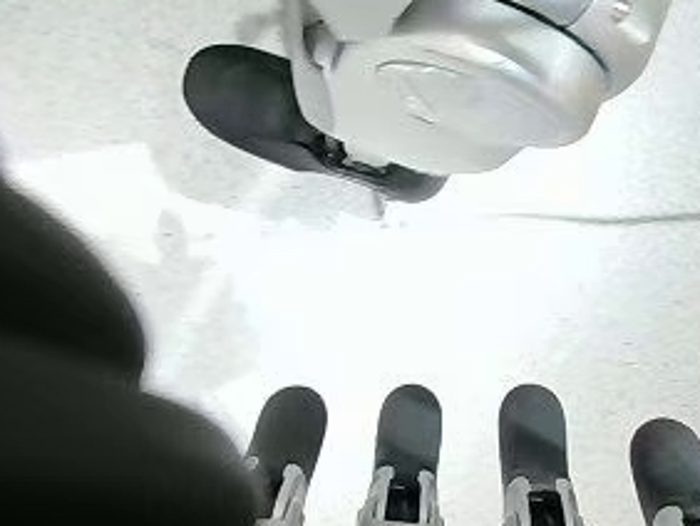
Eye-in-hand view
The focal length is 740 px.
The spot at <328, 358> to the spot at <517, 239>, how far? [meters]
0.170 meters
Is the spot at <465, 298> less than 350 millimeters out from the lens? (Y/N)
N
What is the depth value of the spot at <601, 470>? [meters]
0.571 meters
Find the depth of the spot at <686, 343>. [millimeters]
570 millimeters
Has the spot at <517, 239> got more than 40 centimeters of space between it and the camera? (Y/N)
Y
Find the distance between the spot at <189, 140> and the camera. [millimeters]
553 millimeters
